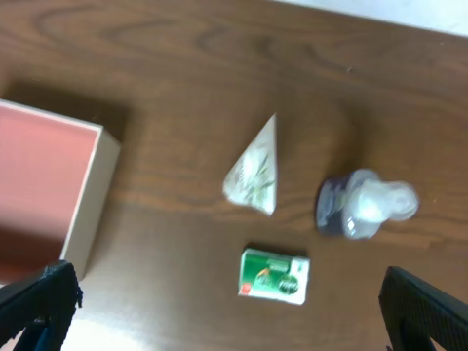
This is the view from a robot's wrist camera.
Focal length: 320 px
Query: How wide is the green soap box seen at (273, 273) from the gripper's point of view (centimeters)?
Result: roughly 5.5 cm
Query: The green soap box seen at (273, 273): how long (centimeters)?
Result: roughly 8.7 cm
